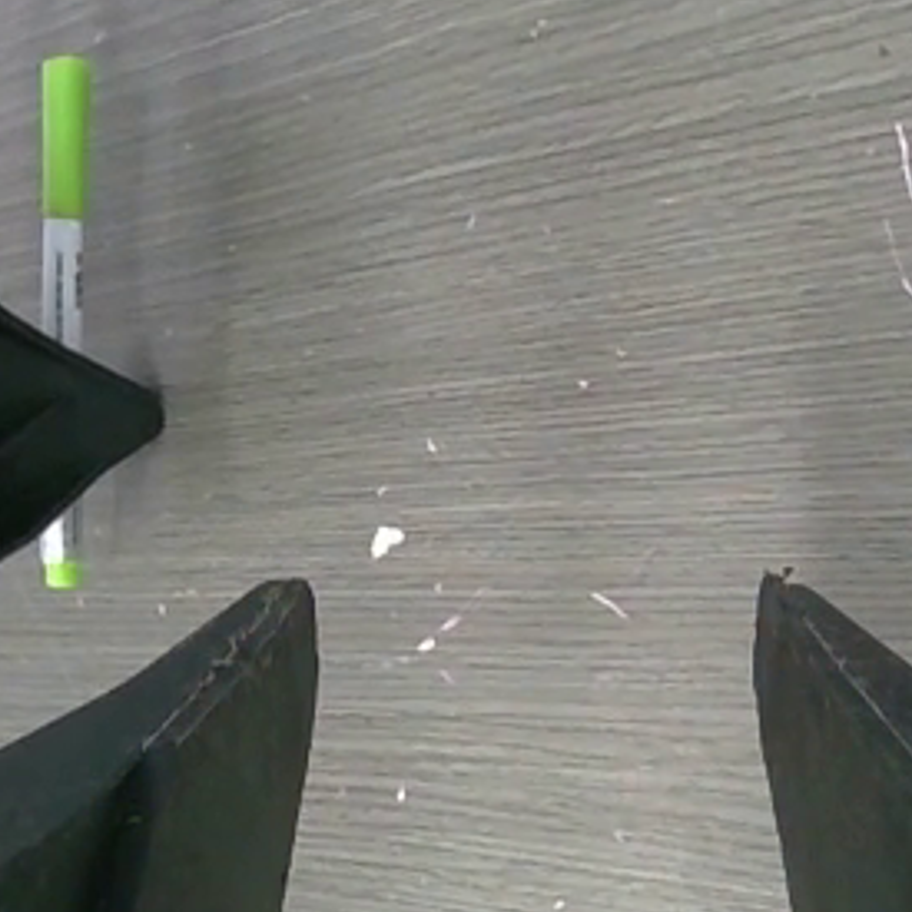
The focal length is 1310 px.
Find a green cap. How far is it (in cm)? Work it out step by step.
Location: (64, 74)
Edges: (67, 58), (67, 217)
Apparent size = 217 - 58 = 159 px
Physical size ≈ 4.1 cm
Distance = focal length × physical size / apparent size = 1310 × 4.1 / 159 = 33.8 cm
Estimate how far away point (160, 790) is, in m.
0.091
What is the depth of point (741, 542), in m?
0.278
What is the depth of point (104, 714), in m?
0.102
